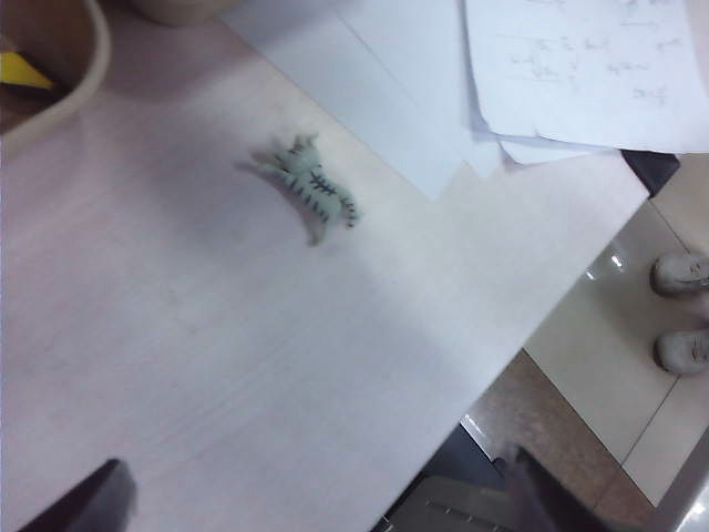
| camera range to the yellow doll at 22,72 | 22.4cm |
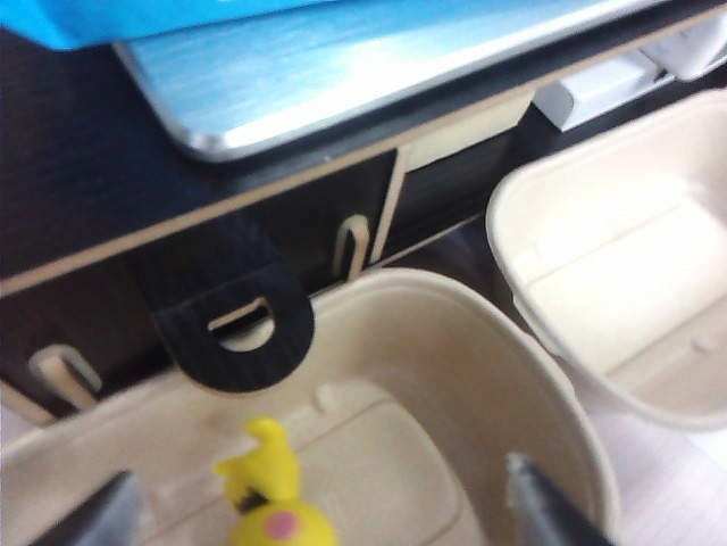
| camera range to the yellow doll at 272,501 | 15.1cm |
